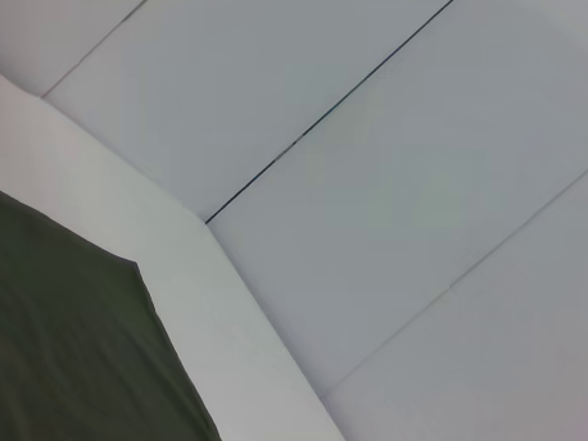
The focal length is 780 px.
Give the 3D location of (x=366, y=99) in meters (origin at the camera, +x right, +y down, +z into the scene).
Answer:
(0.116, -0.195, 1.257)

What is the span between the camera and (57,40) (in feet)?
3.191

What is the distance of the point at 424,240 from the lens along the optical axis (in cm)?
110.6

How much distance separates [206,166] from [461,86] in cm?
41.2

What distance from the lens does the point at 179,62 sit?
1.088 meters

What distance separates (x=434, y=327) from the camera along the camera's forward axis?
1.051 metres

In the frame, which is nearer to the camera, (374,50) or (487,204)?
(487,204)

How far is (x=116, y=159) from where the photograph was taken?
110.7 cm

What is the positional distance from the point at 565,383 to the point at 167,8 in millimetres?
684

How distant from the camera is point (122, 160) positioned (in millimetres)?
1138

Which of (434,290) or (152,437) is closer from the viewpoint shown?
(152,437)

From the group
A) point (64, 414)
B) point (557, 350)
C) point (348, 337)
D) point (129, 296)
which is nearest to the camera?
point (64, 414)

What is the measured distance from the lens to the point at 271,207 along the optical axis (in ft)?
4.174

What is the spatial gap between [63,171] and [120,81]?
0.771 ft

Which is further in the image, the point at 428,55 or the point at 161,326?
the point at 428,55

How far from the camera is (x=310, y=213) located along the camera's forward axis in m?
1.228

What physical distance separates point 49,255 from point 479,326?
1.923 ft

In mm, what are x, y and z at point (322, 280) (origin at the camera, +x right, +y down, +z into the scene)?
(43, 89, 1167)

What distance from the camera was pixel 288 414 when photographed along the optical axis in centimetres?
91.0

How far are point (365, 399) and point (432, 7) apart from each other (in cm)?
62.5

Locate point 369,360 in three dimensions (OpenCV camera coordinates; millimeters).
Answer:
(103, 193, 1080)

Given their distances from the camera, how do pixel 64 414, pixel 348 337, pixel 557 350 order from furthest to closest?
pixel 348 337 → pixel 557 350 → pixel 64 414

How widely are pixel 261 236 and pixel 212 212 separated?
0.109 m
